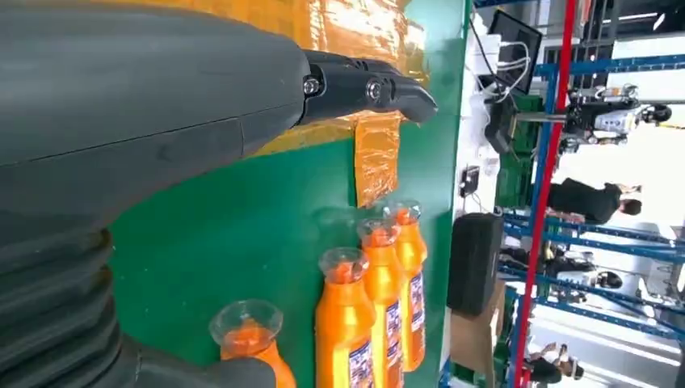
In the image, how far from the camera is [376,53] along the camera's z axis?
1.588 ft

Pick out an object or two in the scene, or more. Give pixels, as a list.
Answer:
- sheet [380,154]
- bottles [347,324]

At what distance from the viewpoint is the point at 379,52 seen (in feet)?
1.615
